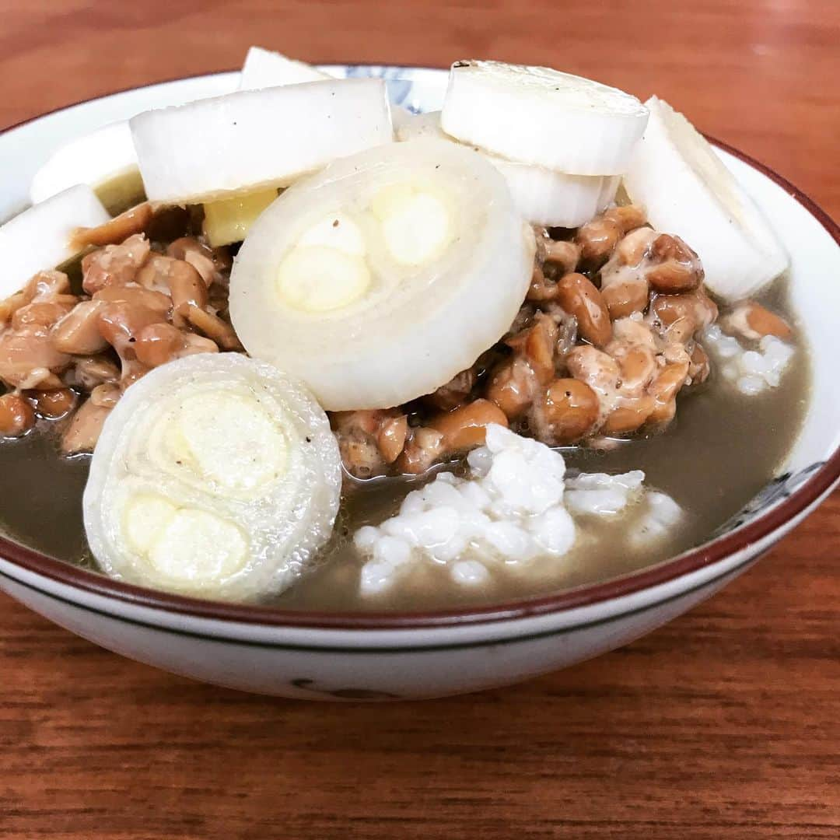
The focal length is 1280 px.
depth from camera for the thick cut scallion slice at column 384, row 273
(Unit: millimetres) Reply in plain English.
From where the picture was taken, the thick cut scallion slice at column 384, row 273 is about 160 mm away.

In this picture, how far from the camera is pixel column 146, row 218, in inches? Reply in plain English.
The distance between the lens and pixel column 146, row 218 is 7.3 in.

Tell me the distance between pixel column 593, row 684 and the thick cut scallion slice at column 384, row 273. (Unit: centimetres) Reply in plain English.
Measured in 3D, the distance from pixel column 593, row 684 to the thick cut scallion slice at column 384, row 273 is 6.0 cm.

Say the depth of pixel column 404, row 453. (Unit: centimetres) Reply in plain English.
The distance between the lens and pixel column 404, row 453 is 17.1 cm.

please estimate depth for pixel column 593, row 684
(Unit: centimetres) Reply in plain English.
The distance between the lens and pixel column 593, row 684 is 16.7 cm.

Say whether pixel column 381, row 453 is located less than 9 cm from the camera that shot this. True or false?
False.

